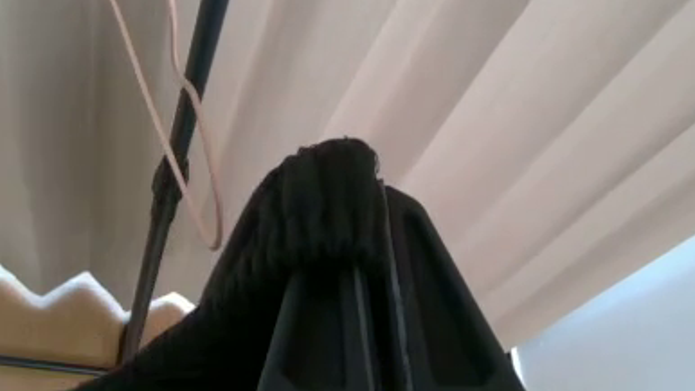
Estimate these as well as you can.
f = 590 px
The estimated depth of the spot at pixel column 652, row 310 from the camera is 120.0 centimeters.
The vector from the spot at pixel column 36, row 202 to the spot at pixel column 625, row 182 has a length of 98.0 centimeters.
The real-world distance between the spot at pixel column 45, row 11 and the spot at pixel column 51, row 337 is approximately 76.5 centimeters.
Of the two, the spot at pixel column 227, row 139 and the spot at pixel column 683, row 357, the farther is the spot at pixel column 683, row 357.
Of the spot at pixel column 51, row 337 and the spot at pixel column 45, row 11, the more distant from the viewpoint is the spot at pixel column 51, row 337.
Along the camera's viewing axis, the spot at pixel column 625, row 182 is 97.9 centimeters out.
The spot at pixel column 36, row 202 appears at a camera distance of 97.1 centimeters.
